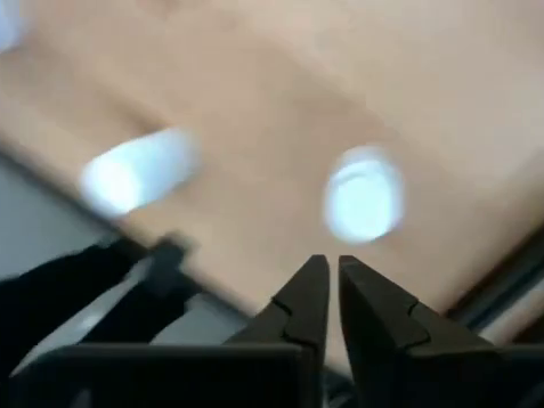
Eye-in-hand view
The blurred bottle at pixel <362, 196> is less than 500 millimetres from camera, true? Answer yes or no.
yes
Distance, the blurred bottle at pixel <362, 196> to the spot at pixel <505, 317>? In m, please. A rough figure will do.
I get 0.14 metres.
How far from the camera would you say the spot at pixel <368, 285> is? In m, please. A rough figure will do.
The depth is 0.08 metres.
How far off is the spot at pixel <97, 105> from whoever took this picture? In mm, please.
It's about 274 millimetres away.
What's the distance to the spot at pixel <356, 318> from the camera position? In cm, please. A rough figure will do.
Its depth is about 8 centimetres.
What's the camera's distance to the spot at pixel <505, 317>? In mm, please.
About 254 millimetres from the camera.
